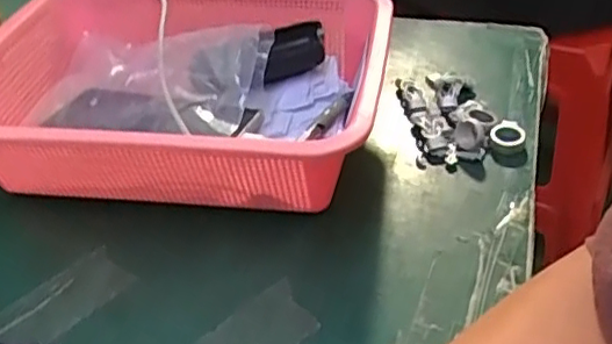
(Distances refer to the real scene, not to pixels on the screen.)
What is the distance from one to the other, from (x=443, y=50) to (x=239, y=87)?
0.772 ft

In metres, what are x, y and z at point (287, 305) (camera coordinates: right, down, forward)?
(-0.011, 0.080, 0.420)

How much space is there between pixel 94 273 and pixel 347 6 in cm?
28.1

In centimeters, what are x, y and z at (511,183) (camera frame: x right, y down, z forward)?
(14.6, 0.8, 49.3)

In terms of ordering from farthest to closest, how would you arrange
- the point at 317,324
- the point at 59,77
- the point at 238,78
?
the point at 59,77
the point at 238,78
the point at 317,324

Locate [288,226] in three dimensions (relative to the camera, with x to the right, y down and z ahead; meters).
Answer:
(-0.012, 0.036, 0.469)

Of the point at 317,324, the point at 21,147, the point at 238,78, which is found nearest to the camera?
the point at 317,324

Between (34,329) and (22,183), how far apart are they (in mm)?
115

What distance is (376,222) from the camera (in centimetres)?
47.2

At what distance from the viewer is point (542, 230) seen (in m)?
1.326

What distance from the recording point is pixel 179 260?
45.2 cm

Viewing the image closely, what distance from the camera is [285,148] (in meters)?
0.405

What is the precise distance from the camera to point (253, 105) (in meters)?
0.530

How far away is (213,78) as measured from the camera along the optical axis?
20.34 inches

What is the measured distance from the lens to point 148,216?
489 millimetres

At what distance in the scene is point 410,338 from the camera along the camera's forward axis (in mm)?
395

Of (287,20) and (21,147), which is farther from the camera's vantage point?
(287,20)

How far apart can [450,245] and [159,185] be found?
19.6 cm

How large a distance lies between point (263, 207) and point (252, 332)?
96mm

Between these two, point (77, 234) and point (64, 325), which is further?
point (77, 234)

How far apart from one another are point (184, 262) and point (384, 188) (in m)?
0.146

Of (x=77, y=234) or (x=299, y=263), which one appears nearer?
(x=299, y=263)

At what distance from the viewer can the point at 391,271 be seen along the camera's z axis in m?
0.434
